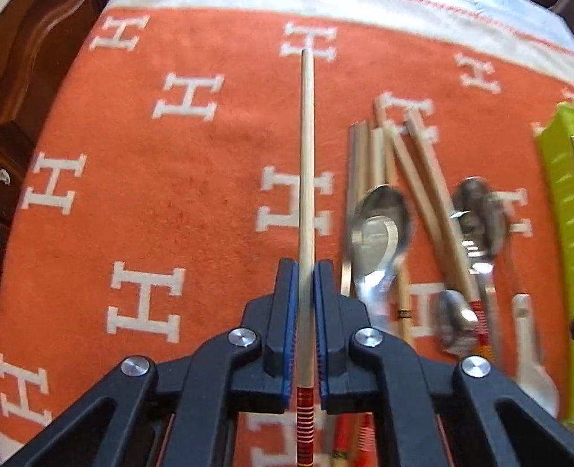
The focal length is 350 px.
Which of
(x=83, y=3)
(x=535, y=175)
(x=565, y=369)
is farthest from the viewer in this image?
(x=83, y=3)

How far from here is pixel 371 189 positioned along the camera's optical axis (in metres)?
0.23

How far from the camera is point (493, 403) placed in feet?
0.19

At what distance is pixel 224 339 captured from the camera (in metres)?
0.09

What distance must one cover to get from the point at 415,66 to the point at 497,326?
0.23m

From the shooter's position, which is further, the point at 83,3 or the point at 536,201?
the point at 83,3

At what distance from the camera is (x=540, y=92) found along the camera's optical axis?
297 mm

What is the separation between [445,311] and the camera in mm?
211

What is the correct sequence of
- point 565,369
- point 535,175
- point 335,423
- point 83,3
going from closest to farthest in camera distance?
point 335,423 < point 565,369 < point 535,175 < point 83,3

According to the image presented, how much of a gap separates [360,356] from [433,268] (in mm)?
165

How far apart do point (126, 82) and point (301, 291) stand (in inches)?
8.85

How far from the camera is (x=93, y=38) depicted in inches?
9.66

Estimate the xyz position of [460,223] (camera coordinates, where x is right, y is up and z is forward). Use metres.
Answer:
(0.120, 0.004, 0.222)

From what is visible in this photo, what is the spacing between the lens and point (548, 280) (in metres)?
0.23

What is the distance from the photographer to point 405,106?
26.1 centimetres

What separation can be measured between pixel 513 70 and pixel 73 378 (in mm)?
489

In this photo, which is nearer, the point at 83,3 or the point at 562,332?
the point at 562,332

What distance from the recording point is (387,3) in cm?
30.1

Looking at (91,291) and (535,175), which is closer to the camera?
(91,291)

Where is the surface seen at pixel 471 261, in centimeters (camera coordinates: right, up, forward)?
(12.8, -2.4, 22.0)

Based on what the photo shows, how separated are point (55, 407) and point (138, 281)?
0.11 meters

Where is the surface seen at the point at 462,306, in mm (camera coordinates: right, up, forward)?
(112, -52, 204)

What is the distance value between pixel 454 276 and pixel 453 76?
0.636ft
